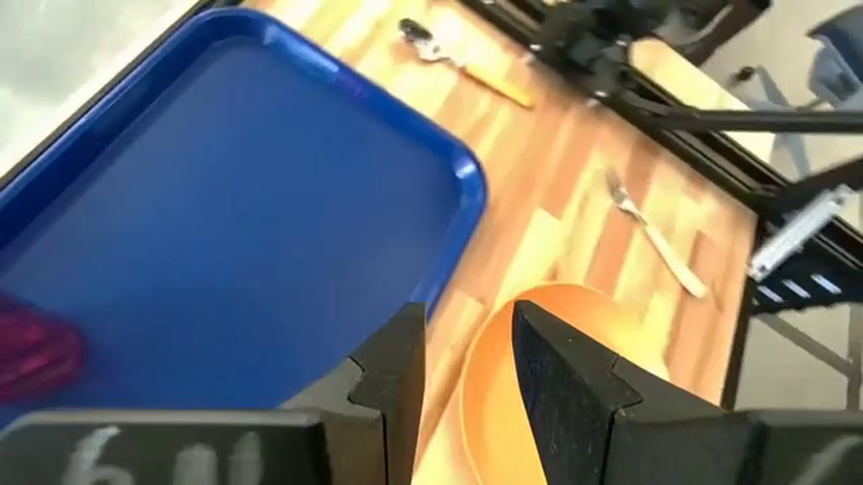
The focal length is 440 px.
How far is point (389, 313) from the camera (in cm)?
43.9
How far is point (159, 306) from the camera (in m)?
0.373
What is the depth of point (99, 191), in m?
0.383
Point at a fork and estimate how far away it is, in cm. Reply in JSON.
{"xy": [684, 275], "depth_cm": 56.7}
